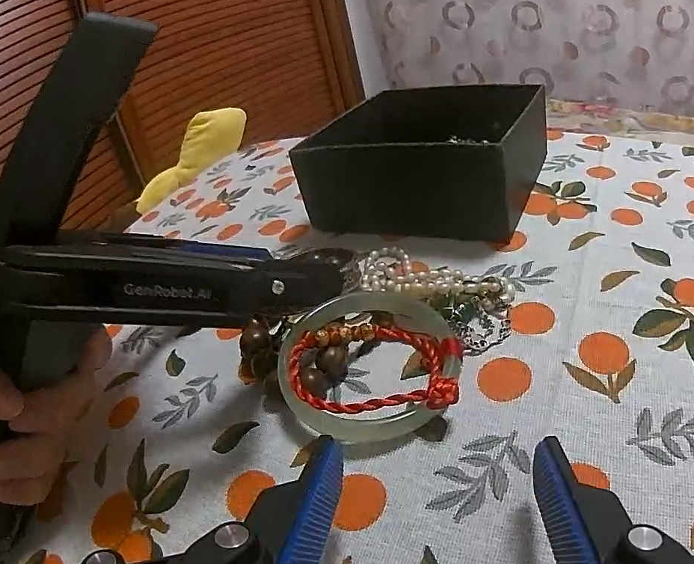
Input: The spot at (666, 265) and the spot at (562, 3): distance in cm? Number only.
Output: 199.5
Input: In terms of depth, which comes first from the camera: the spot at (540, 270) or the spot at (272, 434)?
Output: spot at (272, 434)
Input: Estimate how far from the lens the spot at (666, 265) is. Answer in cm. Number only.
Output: 18.5
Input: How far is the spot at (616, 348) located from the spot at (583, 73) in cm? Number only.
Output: 205.0
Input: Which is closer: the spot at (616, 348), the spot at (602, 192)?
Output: spot at (616, 348)
